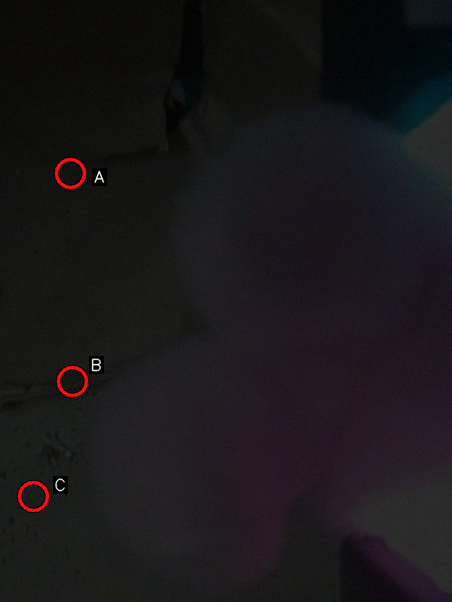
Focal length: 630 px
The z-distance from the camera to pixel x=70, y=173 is 204 millimetres.
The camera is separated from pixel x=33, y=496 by 180 millimetres.
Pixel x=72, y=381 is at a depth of 190 millimetres.
